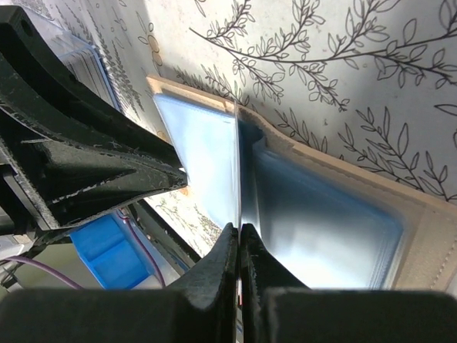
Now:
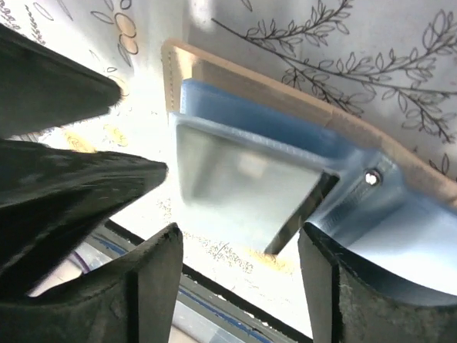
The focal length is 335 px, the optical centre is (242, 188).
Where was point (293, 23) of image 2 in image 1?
[226, 20]
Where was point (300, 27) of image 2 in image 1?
[230, 23]
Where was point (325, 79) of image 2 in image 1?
[254, 64]
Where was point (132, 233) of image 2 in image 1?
[188, 244]
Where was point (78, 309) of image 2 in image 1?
on the gripper
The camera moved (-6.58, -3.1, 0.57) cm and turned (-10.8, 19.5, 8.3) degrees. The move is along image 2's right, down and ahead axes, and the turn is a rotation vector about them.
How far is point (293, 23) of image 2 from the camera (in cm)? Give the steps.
Match in image 1: (226, 20)
Lens distortion: small
Corrected for the turn = (226, 20) rotated by (10.8, -19.5, -8.3) degrees = (58, -77)
Disparity in x = 58 − 293 = -235 px
Pixels from centre = 58 − 242 = -184 px
Depth = (focal length × move right − pixels from centre × move ahead) / disparity = (335 × (-6.58) − (-184) × 0.57) / (-235) = (-2204.3 − (-104.88)) / (-235) = -2099.42 / (-235) = 8.9 cm
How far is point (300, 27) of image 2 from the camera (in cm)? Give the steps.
Match in image 1: (230, 23)
Lens distortion: small
Corrected for the turn = (230, 23) rotated by (10.8, -19.5, -8.3) degrees = (64, -73)
Disparity in x = 64 − 300 = -236 px
Pixels from centre = 64 − 242 = -178 px
Depth = (focal length × move right − pixels from centre × move ahead) / disparity = (335 × (-6.58) − (-178) × 0.57) / (-236) = (-2204.3 − (-101.46)) / (-236) = -2102.84 / (-236) = 8.9 cm
